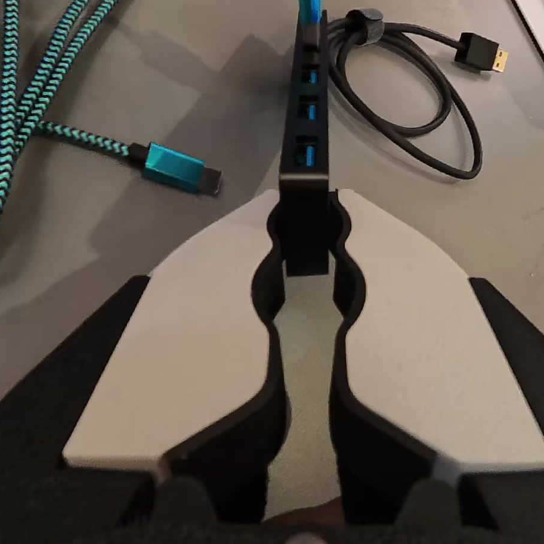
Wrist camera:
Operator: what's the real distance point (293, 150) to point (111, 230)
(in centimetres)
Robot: 6.3
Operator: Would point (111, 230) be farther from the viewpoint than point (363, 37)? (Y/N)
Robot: N.
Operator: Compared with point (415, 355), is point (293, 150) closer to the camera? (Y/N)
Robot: N.
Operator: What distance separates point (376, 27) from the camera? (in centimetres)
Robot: 19.9
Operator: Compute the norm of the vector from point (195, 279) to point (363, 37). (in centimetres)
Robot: 15.9
